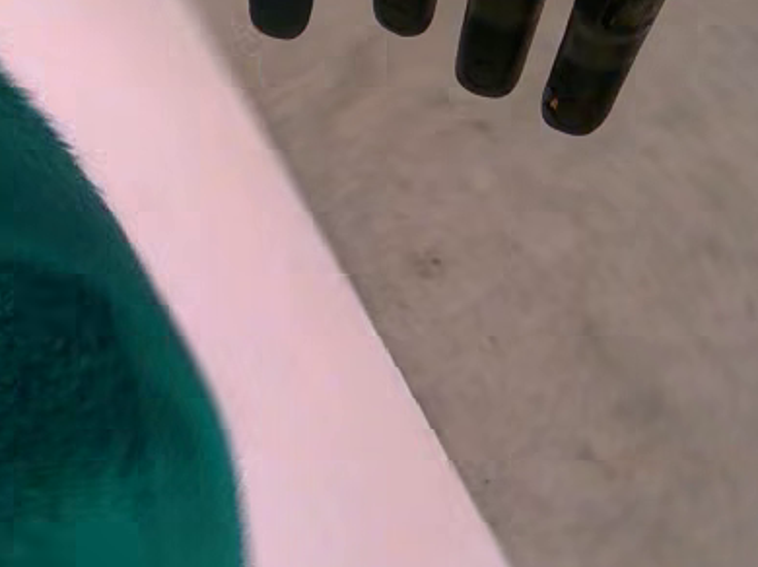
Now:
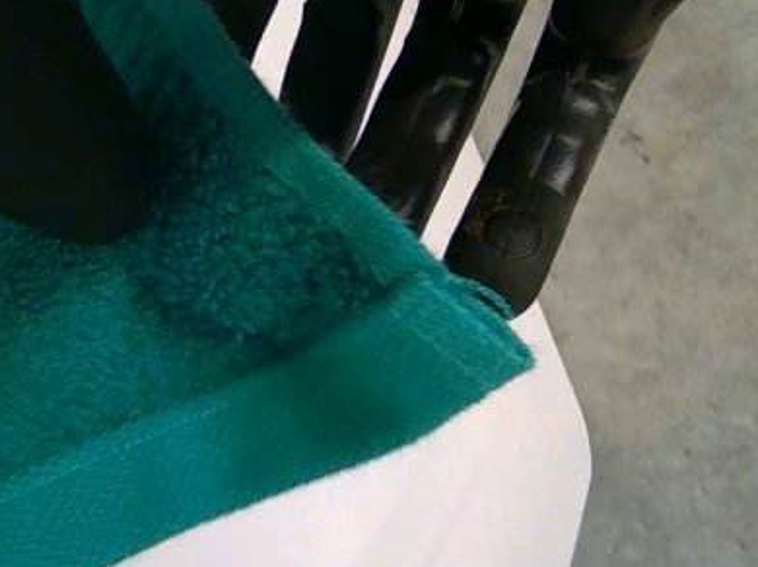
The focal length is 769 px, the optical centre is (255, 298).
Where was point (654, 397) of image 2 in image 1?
out of view
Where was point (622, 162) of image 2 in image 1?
[587, 476]
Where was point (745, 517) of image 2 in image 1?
out of view
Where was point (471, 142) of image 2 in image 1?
[448, 464]
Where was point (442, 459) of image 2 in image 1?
out of view
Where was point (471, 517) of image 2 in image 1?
out of view
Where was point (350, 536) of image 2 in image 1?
out of view
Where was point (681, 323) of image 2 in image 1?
out of view
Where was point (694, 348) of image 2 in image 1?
out of view
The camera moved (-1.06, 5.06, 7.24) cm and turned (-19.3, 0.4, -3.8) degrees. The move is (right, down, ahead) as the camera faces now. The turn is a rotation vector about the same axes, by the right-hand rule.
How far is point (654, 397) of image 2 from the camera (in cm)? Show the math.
Same point in image 1: out of view, so can't triangulate
Estimated depth ≈ 61.0 cm
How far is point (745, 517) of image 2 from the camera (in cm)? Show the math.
Same point in image 1: out of view, so can't triangulate
Estimated depth ≈ 60.6 cm
